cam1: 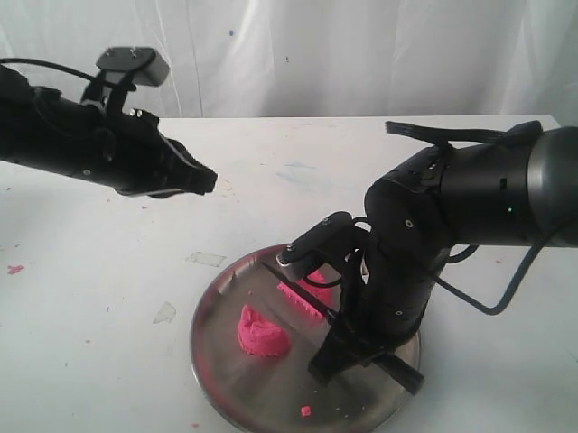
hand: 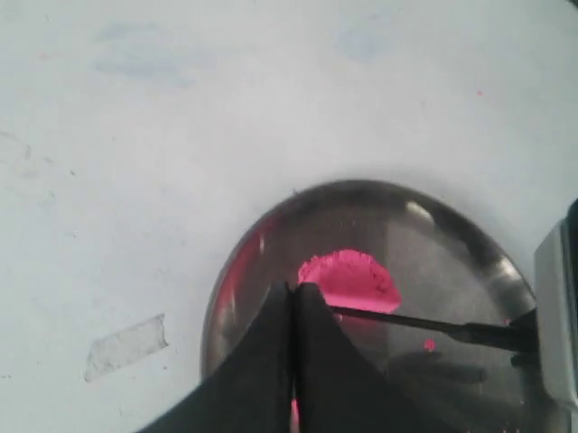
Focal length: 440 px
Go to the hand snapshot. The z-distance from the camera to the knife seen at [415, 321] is 13.0 inches.
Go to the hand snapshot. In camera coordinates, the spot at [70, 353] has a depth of 10.6 inches.
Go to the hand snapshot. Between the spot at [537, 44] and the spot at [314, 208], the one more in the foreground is the spot at [314, 208].
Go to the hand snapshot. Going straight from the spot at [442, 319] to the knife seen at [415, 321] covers 0.9 inches.
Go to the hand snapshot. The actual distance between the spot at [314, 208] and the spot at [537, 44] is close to 14.8 inches.
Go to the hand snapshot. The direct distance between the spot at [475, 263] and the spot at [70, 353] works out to 11.7 inches.
